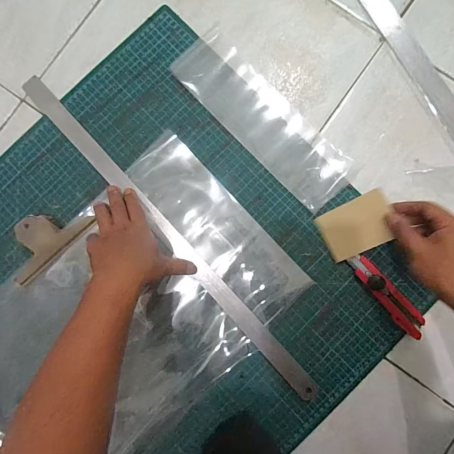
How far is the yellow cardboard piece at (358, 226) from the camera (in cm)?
43.2
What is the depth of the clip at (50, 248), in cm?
44.4
